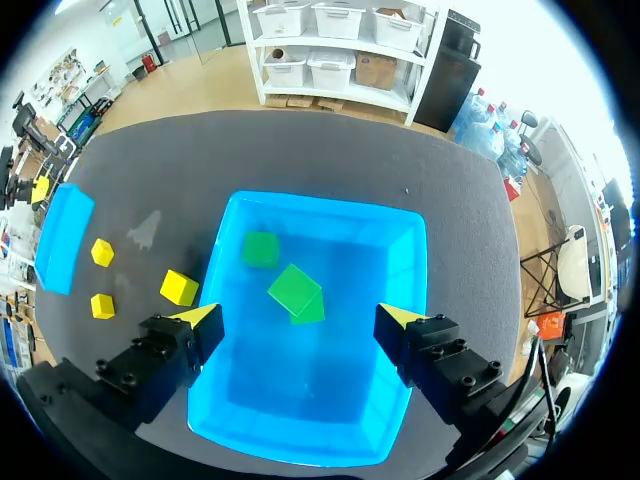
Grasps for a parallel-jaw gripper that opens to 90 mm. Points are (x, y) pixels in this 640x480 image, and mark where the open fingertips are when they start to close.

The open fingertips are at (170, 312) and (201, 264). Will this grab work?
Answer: Yes

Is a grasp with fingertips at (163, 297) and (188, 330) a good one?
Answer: No

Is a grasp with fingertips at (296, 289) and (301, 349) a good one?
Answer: No

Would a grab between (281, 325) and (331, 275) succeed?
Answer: Yes

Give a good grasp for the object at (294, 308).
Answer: [[275, 273], [321, 311]]

